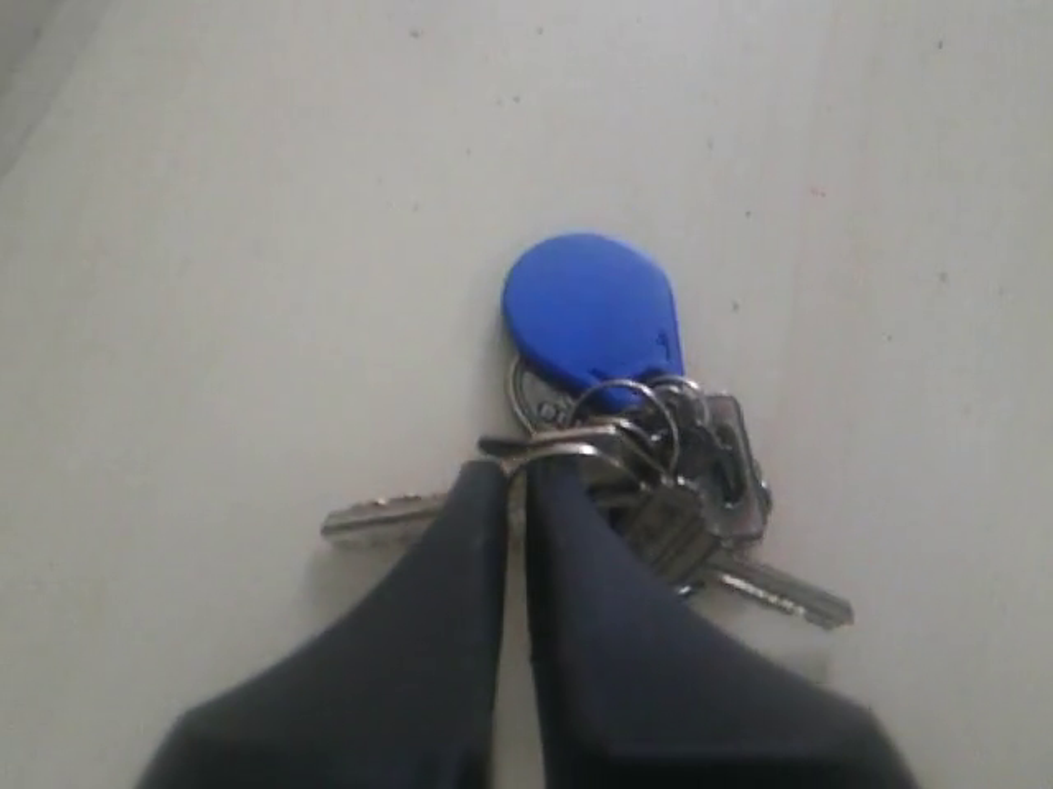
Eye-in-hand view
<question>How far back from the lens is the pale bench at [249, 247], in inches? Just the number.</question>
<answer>6.2</answer>
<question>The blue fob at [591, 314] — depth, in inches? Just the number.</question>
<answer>5.6</answer>
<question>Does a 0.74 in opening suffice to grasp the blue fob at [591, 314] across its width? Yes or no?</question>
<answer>No.</answer>
